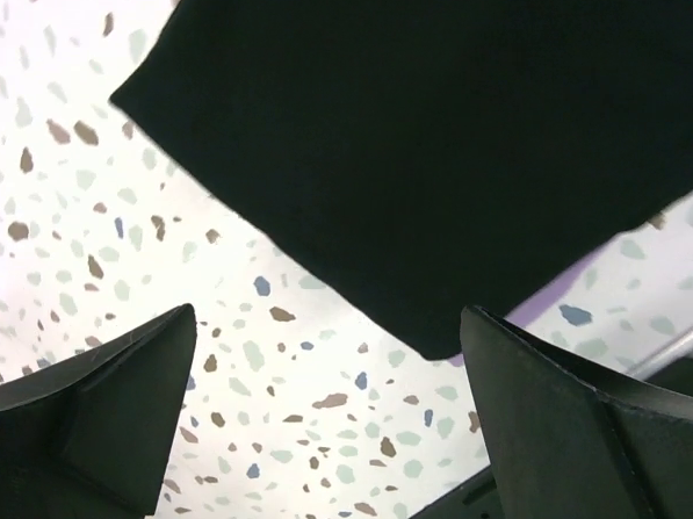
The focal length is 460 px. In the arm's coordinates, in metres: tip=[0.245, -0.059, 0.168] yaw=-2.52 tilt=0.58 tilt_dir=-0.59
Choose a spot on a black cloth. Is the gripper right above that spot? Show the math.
Black cloth: at (435, 136)
Spot straight below the gripper: (378, 217)
Offset right in the image: about 0.030 m
Offset up in the image: about 0.047 m
Image right, in the arm's axes = (cos(yaw), sin(yaw)) = (cos(-2.52), sin(-2.52)) = (-0.813, -0.582)
Image up, in the arm's axes = (-sin(yaw), cos(yaw)) = (0.582, -0.813)
Move = offset right * image right + offset up * image up = 0.030 * (-0.813, -0.582) + 0.047 * (0.582, -0.813) = (0.003, -0.056) m
Target = tip + move = (0.245, -0.059) + (0.003, -0.056) = (0.248, -0.115) m
Distance to move = sqrt(0.003^2 + (-0.056)^2) = 0.056 m
Lined up (within 0.02 m)? 0.056 >= 0.02, so no
